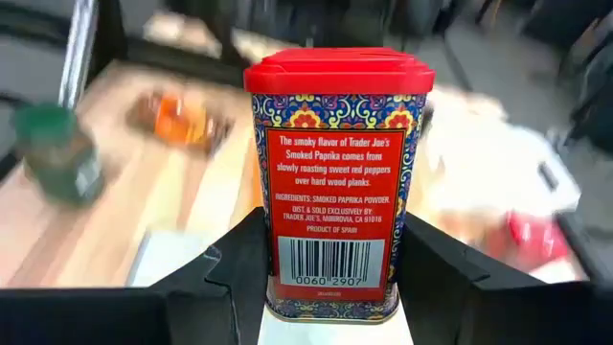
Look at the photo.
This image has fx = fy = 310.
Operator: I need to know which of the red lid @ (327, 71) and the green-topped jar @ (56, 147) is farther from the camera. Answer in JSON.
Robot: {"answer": "green-topped jar"}
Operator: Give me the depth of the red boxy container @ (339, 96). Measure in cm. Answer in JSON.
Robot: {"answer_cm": 7.1}
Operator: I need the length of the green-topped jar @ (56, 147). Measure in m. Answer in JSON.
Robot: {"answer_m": 0.104}
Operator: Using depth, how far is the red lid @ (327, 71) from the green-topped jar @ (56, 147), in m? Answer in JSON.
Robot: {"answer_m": 0.283}
